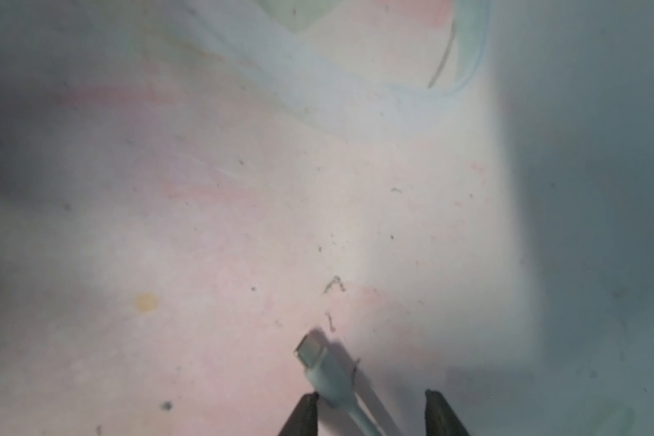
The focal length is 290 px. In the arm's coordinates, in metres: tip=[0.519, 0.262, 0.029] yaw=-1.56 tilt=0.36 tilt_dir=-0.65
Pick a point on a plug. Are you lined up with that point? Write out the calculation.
Plug: pixel (311, 352)
Going straight down, the gripper lands at: (360, 388)
Offset right in the image ~ -0.017 m
Offset up in the image ~ 0.015 m
Image right, in the arm's axes = (cos(yaw), sin(yaw)) = (cos(-1.56), sin(-1.56)) = (0.011, -1.000)
Image up, in the arm's axes = (-sin(yaw), cos(yaw)) = (1.000, 0.011)
Move = offset right * image right + offset up * image up = -0.017 * (0.011, -1.000) + 0.015 * (1.000, 0.011) = (0.015, 0.017) m
Goal = tip + move = (0.519, 0.262) + (0.015, 0.017) = (0.534, 0.279) m
Distance to move = sqrt(0.015**2 + 0.017**2) = 0.023 m
Lined up (within 0.02 m)? 0.023 >= 0.02, so no
